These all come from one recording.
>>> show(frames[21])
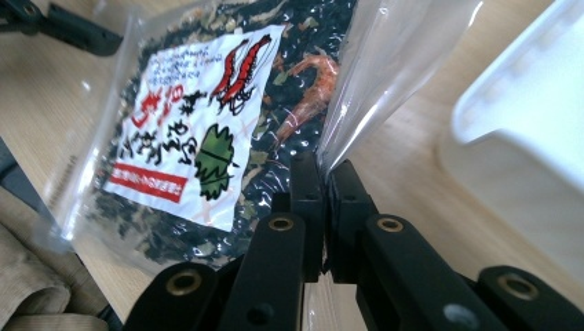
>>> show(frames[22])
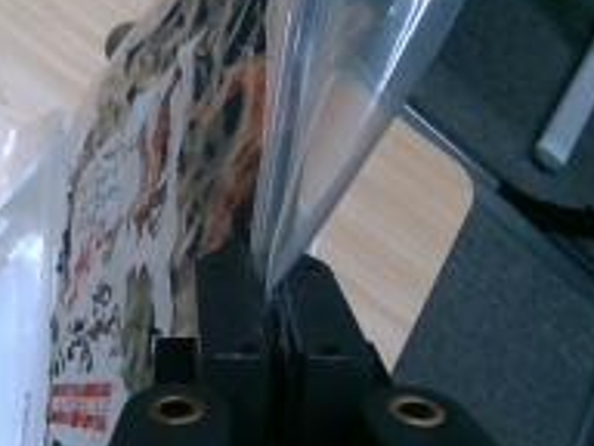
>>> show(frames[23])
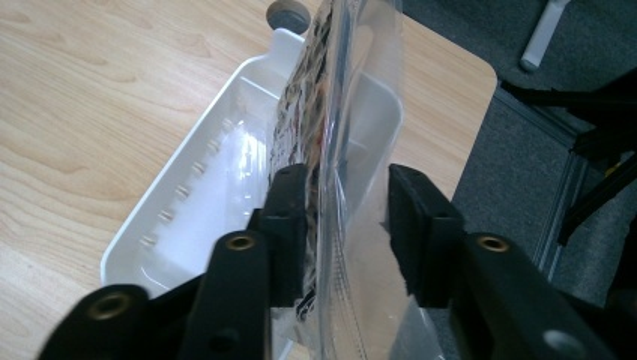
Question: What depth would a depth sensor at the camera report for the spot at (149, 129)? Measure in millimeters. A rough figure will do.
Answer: About 309 mm.

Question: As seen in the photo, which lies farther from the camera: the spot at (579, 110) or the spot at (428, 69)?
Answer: the spot at (579, 110)

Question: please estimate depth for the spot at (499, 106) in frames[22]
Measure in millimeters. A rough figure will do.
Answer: Approximately 1441 mm.

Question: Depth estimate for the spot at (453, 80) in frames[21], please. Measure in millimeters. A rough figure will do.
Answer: Roughly 198 mm.

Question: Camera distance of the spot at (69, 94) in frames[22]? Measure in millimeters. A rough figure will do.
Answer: Looks like 414 mm.

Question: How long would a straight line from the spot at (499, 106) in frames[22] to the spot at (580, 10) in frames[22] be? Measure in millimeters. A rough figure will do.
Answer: Roughly 389 mm.

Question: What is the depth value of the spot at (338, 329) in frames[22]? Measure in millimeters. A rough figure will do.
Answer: The spot at (338, 329) in frames[22] sits about 87 mm away.

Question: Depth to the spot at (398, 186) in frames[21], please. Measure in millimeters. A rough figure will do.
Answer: About 187 mm from the camera.

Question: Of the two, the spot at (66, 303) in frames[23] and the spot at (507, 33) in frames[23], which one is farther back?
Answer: The spot at (507, 33) in frames[23], by depth.

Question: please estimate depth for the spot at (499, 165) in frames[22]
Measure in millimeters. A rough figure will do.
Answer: Its depth is about 1387 mm.

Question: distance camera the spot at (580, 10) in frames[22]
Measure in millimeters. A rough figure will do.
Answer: Around 1650 mm.

